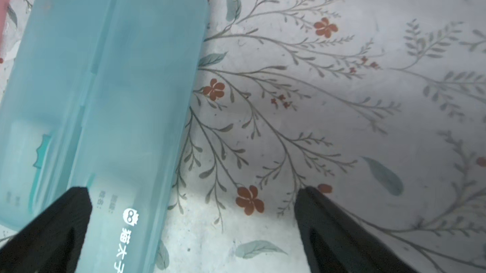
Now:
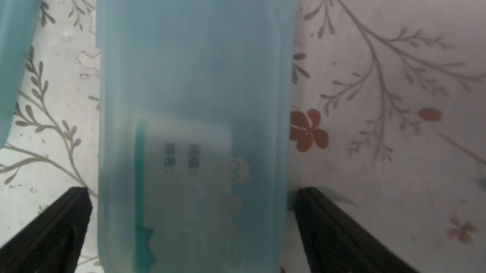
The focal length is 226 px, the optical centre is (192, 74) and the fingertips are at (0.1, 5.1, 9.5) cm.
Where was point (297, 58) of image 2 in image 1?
[240, 152]
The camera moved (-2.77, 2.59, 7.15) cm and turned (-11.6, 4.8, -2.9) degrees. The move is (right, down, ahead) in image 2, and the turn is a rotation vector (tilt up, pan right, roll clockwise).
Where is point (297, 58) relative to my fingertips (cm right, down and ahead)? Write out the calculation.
Same point in image 1: (240, 152)
Lens distortion: small
With the camera's turn undone = (240, 152) rotated by (11.6, -4.8, 2.9) degrees = (216, 105)
Disparity in x = 216 − 297 = -81 px
Pixels from centre = 216 − 192 = 24 px
Depth = (focal length × move right − pixels from centre × move ahead) ÷ disparity = (226 × (-2.77) − 24 × 7.15) ÷ (-81) = (-626.02 − 171.6) ÷ (-81) = -797.62 ÷ (-81) = 9.8 cm
Right of the camera = (x − centre x) × depth ÷ focal length = (297 − 192) × 9.8 ÷ 226 = 4.6 cm
Down from the camera = (y − centre y) × depth ÷ focal length = (58 − 74) × 9.8 ÷ 226 = -0.7 cm
From the fingertips = (right, down, depth) − fingertips = (4.6, -0.7, 9.8) − (0.1, 5.1, 9.5) = (4.5, -5.8, 0.3) cm
Would closing now pinch that exact spot? no
